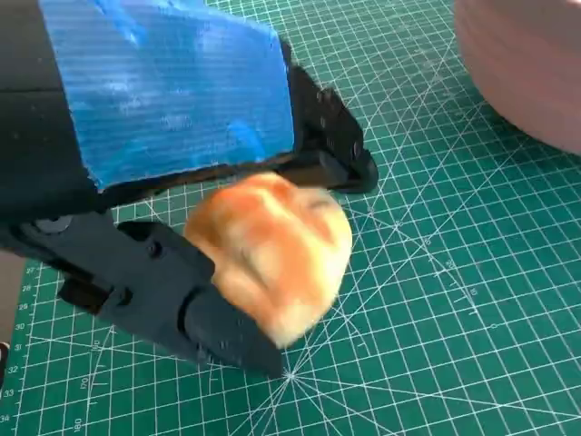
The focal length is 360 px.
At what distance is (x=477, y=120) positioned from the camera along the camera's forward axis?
21.4 centimetres

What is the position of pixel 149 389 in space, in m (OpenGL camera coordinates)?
(-0.060, -0.072, -0.151)

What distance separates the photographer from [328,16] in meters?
0.279

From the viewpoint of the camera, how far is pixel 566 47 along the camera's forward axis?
4.72 inches

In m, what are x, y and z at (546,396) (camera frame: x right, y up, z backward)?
(0.101, -0.070, -0.139)

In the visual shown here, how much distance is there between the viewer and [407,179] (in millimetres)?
195

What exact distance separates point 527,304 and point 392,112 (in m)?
0.131

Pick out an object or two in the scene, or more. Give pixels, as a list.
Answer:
- round bun (273, 255)

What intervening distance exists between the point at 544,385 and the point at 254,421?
117 millimetres

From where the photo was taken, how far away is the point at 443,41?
0.254 metres

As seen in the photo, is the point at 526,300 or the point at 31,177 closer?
the point at 31,177

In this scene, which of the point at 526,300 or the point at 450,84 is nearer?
the point at 526,300

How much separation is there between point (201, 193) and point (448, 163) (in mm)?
139

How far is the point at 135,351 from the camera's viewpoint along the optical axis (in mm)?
159

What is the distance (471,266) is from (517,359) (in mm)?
43

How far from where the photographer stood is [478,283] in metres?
0.164

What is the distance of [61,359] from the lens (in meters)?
0.160

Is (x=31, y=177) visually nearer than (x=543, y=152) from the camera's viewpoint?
Yes
